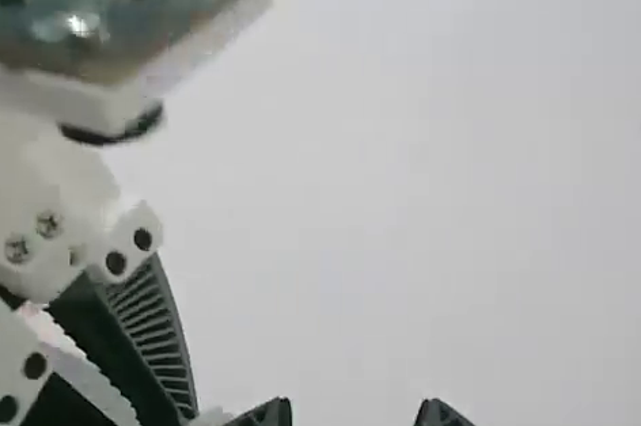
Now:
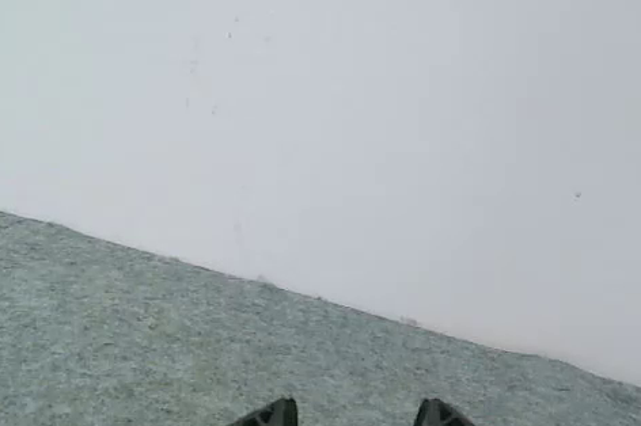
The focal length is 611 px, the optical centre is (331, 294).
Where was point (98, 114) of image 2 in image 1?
[303, 344]
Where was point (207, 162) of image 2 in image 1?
[386, 390]
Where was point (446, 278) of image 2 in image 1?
out of view
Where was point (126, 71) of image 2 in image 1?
[331, 314]
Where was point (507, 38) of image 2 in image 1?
out of view
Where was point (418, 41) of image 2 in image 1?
[582, 314]
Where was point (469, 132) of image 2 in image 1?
[631, 393]
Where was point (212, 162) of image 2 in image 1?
[391, 391]
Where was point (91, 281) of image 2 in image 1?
out of view
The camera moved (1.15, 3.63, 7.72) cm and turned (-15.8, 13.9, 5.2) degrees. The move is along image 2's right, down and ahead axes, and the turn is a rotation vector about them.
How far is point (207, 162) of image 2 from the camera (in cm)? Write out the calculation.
Match in image 1: (386, 390)
Lens distortion: small
Corrected for the turn = (386, 390) rotated by (15.8, -13.9, -5.2) degrees = (237, 221)
Parallax in y = 221 - 162 = 59 px
Pixels from centre = 221 - 294 = -73 px
Depth = (focal length * move down - pixels from centre * move ahead) / parallax = (611 * 3.63 - (-73) * 7.72) / 59 = (2217.93 - (-563.56)) / 59 = 2781.49 / 59 = 47.1 cm
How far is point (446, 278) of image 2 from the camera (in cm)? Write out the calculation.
Match in image 1: out of view, so can't triangulate
Estimated depth: about 47.5 cm
